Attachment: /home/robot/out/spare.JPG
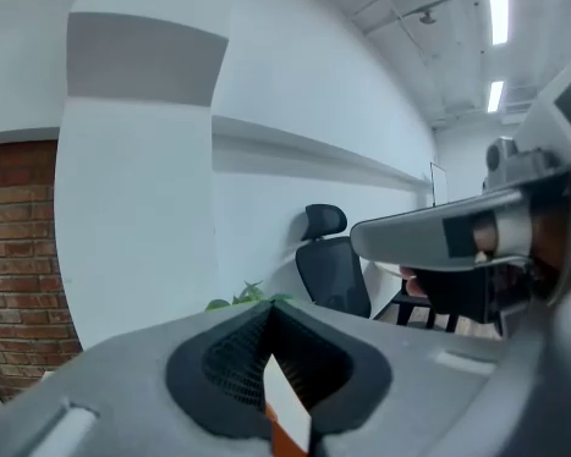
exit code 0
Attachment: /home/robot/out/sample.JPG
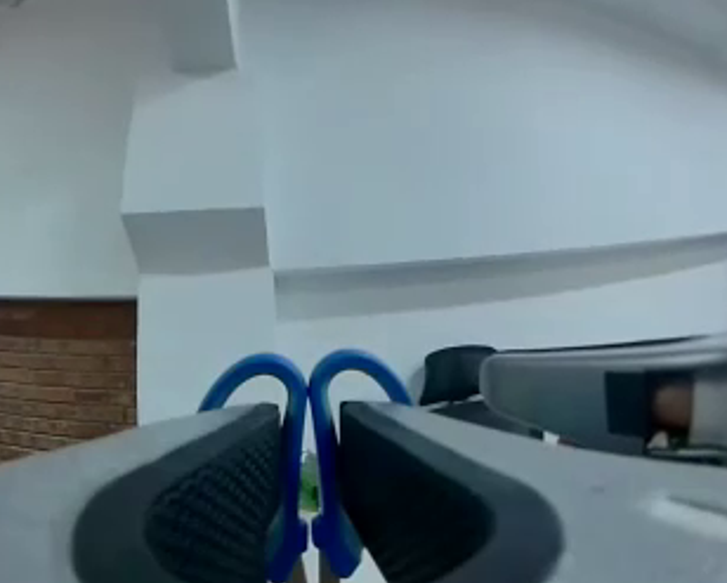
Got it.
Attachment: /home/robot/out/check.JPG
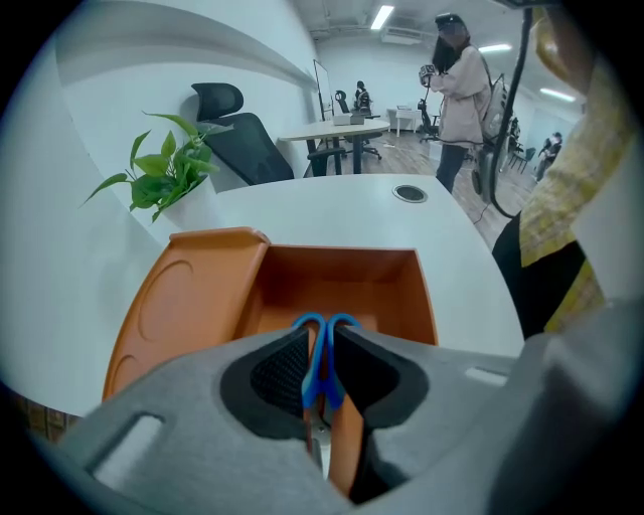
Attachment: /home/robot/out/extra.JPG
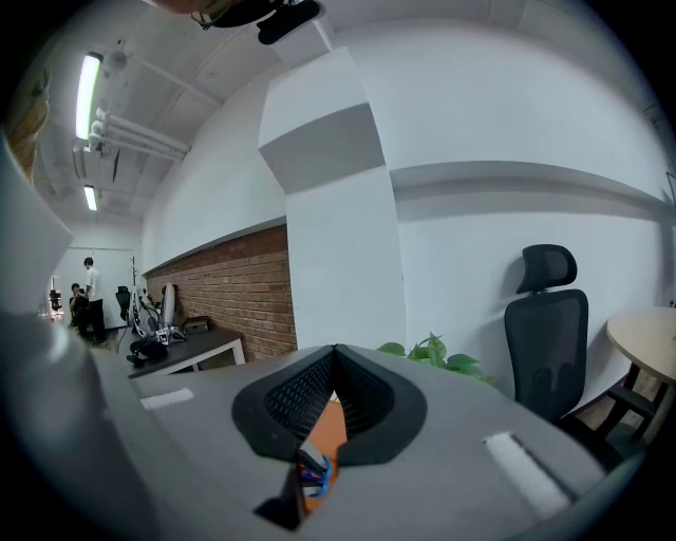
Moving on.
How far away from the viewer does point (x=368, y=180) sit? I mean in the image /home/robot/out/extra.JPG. roughly 19.0 inches
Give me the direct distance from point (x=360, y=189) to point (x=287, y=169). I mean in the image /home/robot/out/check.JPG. roughly 30.8 inches
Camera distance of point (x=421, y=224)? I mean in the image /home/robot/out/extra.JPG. roughly 23.1 inches
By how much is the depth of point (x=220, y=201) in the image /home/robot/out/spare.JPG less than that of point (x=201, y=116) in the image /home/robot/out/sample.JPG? 8.5 inches
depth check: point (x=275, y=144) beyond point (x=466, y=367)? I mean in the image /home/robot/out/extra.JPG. yep
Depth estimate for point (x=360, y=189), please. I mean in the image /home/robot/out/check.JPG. roughly 10.9 inches
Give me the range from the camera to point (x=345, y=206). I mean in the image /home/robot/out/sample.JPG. roughly 44.9 inches
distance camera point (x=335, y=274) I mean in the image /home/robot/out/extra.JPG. roughly 21.0 inches
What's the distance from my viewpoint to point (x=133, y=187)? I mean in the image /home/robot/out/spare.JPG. roughly 14.1 inches
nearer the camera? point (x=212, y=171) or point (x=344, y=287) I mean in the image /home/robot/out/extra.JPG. point (x=344, y=287)
